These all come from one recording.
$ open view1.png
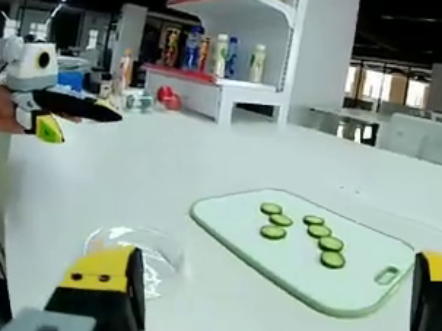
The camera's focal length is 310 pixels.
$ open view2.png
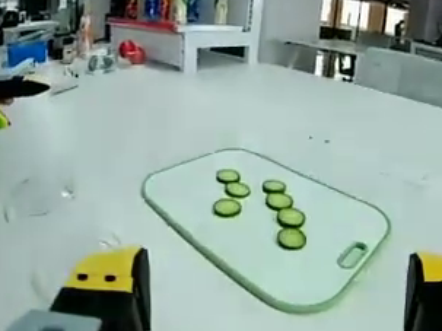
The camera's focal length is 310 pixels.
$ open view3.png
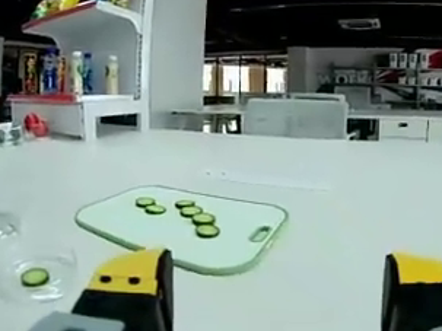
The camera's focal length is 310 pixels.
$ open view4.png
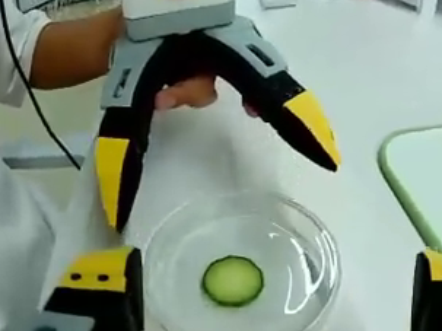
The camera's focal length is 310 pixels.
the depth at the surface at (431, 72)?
~360mm
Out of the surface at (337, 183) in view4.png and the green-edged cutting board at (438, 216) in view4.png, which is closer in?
The green-edged cutting board at (438, 216) in view4.png
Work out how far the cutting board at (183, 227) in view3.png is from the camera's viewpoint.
~408mm
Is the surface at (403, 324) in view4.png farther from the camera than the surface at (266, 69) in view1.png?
No
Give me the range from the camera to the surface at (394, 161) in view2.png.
~489mm
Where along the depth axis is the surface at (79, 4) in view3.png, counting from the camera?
~1064mm
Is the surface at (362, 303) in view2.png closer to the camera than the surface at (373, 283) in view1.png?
Yes
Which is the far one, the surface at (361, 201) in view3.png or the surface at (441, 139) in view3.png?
The surface at (441, 139) in view3.png
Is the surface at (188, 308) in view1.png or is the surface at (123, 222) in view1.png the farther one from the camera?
The surface at (123, 222) in view1.png
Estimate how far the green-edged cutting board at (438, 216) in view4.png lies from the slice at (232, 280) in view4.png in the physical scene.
~143mm
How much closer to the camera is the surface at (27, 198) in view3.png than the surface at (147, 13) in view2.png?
710mm
